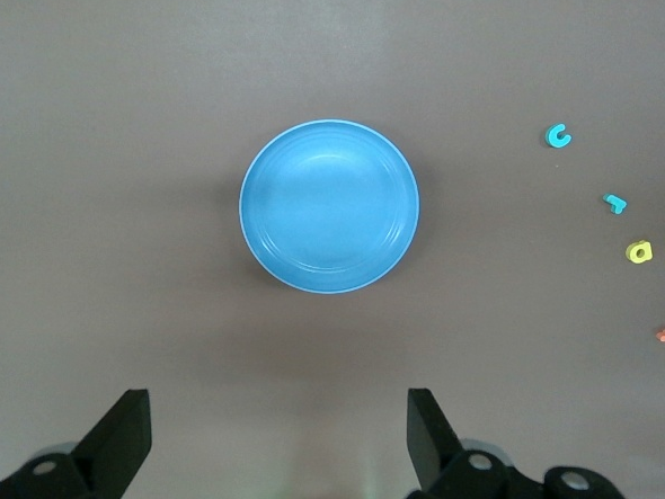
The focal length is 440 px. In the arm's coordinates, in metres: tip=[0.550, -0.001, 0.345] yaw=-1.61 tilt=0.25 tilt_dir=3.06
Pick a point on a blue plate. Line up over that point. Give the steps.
Blue plate: at (330, 197)
Where the gripper would land: (300, 187)
Error right in the picture: about 0.034 m
Error up in the picture: about -0.013 m
Picture right, in the arm's axes = (cos(yaw), sin(yaw)) = (cos(-1.61), sin(-1.61)) = (-0.039, -0.999)
Picture up, in the arm's axes = (-sin(yaw), cos(yaw)) = (0.999, -0.039)
Move = error right * picture right + error up * picture up = 0.034 * (-0.039, -0.999) + (-0.013) * (0.999, -0.039) = (-0.014, -0.033) m
Target = tip + move = (0.550, -0.001) + (-0.014, -0.033) = (0.536, -0.034) m
Length of the move = sqrt((-0.014)^2 + (-0.033)^2) = 0.036 m
Already lined up (within 0.02 m)? 0.036 >= 0.02, so no
